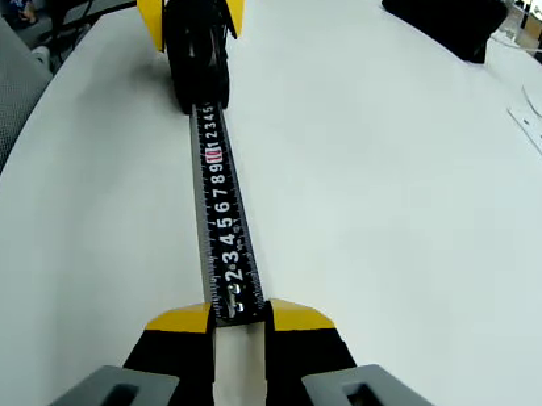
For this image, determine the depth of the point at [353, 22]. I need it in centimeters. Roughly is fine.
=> Estimated at 35 centimeters.
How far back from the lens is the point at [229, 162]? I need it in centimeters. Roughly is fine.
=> Approximately 17 centimeters.
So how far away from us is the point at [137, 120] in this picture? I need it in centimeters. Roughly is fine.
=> The camera is 20 centimeters from the point at [137, 120].
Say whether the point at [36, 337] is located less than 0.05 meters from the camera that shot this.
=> no
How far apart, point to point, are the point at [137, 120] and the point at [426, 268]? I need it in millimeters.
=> roughly 236 millimeters
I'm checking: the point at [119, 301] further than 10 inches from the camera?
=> no
